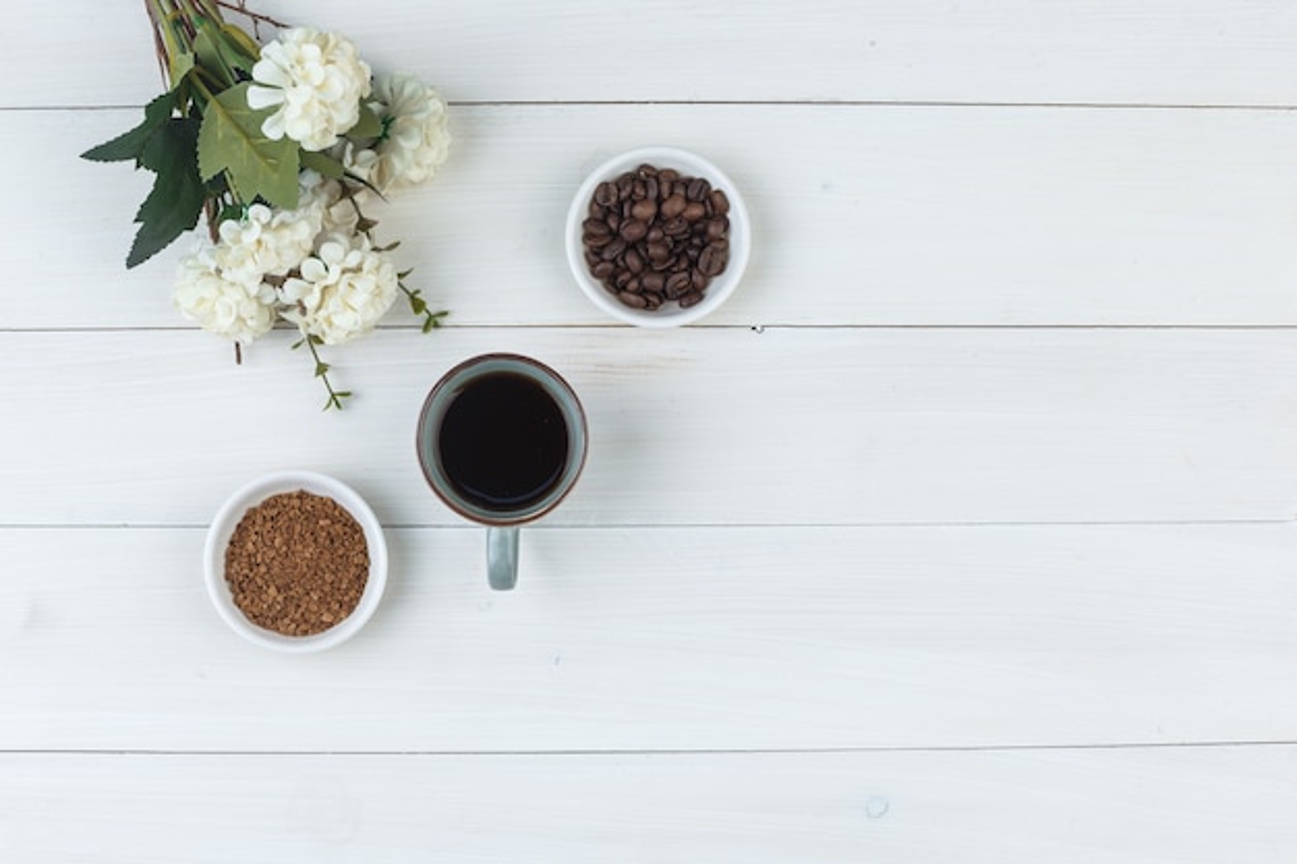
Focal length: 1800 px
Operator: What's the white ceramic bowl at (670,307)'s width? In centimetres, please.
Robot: about 9.0 centimetres
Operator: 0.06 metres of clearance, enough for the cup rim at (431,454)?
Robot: no
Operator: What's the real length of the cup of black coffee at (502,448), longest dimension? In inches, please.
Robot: about 4.4 inches
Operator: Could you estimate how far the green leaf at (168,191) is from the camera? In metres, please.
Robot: about 0.826 metres
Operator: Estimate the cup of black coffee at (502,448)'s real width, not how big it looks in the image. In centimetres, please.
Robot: about 8.0 centimetres
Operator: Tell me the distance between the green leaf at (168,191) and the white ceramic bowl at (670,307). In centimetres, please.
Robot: about 24.5 centimetres
